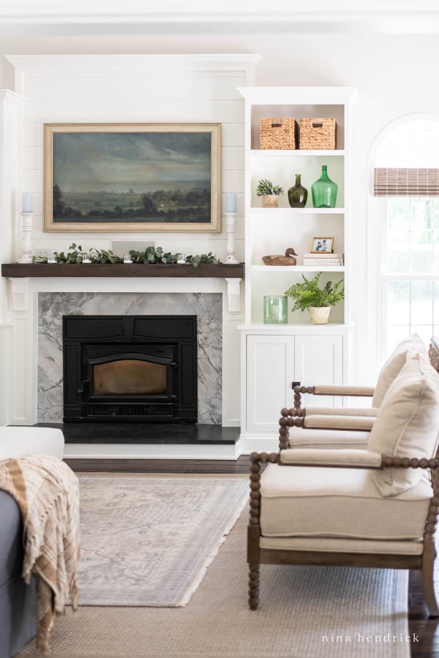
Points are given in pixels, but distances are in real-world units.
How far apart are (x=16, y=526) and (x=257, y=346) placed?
3.47m

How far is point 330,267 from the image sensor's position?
19.7 feet

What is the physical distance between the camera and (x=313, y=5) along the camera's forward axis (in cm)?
449

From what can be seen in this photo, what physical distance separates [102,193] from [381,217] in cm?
230

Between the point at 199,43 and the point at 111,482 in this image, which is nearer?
the point at 111,482

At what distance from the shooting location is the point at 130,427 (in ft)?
20.2

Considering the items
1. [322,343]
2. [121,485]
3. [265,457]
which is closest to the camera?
[265,457]

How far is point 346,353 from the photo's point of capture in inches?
230

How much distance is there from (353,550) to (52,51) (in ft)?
15.9

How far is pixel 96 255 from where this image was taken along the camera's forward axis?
6355 mm

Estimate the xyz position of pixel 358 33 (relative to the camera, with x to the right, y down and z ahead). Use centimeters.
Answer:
(88, -187, 487)

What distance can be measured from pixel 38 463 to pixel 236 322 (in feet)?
11.5

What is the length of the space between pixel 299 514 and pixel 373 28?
315 cm

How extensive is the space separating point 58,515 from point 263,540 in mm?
829

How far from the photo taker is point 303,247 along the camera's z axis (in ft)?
20.9

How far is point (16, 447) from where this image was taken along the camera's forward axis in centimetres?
392

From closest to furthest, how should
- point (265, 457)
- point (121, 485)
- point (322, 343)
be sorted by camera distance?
point (265, 457)
point (121, 485)
point (322, 343)

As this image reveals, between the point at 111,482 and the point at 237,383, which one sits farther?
the point at 237,383

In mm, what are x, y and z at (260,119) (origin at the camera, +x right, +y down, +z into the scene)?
(322, -1648, 6047)

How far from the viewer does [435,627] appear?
296cm

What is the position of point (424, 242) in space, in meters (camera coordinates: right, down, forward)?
(1.69, -0.71, 6.33)

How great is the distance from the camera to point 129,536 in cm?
396
